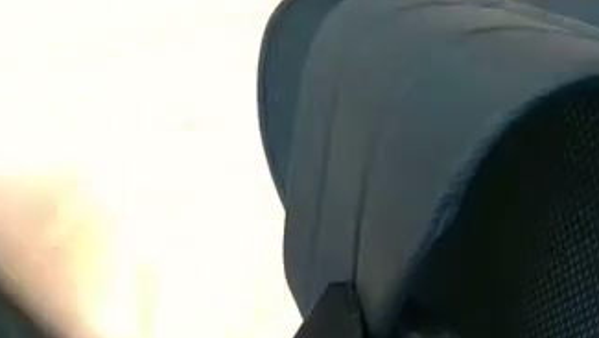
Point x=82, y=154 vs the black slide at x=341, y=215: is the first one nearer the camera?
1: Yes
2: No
2
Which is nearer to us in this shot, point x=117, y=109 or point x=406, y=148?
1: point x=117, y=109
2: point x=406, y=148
2
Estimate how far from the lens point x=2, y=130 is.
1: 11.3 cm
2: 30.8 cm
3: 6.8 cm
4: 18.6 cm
2
